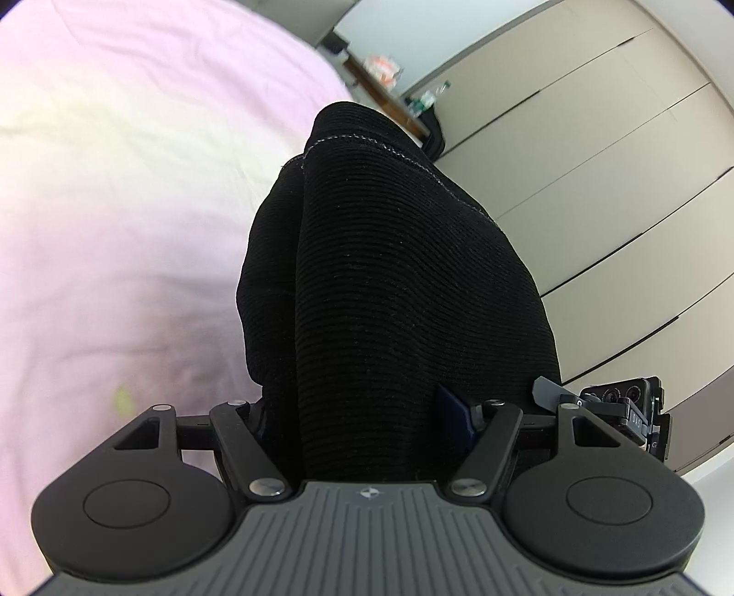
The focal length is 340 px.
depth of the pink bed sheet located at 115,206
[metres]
0.196
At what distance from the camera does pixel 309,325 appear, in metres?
0.104
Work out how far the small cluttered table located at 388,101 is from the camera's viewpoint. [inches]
39.4
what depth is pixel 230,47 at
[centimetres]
39.0
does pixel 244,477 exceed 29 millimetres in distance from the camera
yes
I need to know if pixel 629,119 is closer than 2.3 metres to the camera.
yes
